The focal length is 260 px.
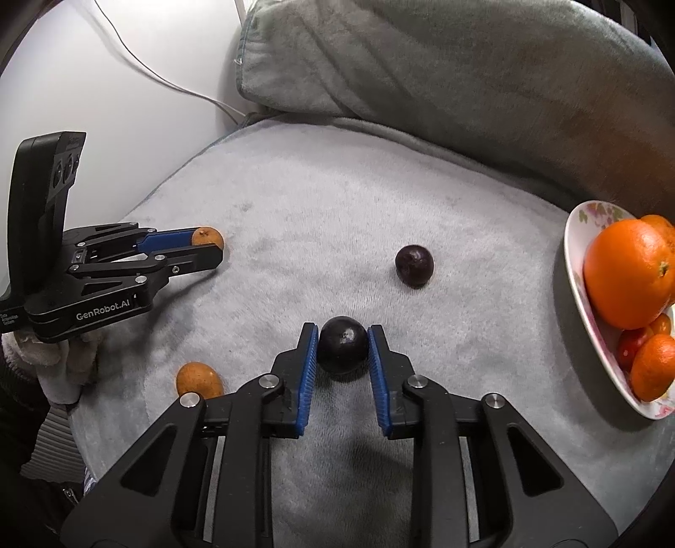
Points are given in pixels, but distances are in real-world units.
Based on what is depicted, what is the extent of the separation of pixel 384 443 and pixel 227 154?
35.5 centimetres

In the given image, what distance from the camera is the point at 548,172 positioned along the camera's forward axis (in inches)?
6.34

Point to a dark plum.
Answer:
[343,344]

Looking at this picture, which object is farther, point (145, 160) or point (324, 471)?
point (145, 160)

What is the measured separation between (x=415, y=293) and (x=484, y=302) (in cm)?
4.3

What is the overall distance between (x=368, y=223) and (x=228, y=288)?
0.111 meters

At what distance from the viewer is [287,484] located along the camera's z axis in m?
0.088

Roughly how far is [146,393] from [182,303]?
0.073 m

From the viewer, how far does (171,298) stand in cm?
16.8

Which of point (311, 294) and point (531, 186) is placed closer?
point (311, 294)

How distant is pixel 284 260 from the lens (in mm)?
177

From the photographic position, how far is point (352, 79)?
0.236 metres

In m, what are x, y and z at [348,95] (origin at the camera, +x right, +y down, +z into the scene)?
(0.011, -0.201, 0.259)

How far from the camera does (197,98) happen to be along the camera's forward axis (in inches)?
11.32

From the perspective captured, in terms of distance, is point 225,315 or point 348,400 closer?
point 348,400

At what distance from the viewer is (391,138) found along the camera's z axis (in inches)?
10.23

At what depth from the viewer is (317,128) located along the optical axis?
303mm

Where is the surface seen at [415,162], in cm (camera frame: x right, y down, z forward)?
(7.3, -10.0, 22.8)
